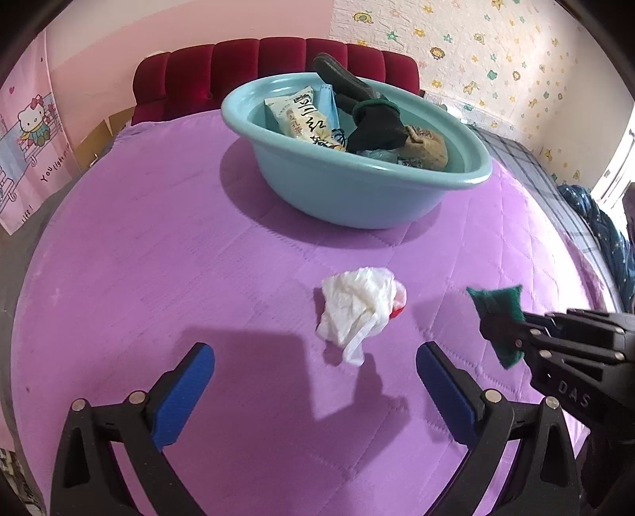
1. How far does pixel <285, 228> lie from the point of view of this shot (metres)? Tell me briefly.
It's about 0.215 m away.
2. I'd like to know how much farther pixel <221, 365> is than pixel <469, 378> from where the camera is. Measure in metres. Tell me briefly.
That's about 0.073 m.
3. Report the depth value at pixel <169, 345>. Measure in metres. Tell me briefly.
Somewhere near 0.148 m.
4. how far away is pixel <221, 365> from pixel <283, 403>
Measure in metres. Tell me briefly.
0.048 m
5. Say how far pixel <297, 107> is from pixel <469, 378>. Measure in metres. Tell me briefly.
Straight line: 0.258 m.
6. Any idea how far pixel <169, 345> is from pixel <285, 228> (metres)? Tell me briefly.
My estimate is 0.138 m.
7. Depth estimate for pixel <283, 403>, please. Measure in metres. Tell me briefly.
About 0.140 m.
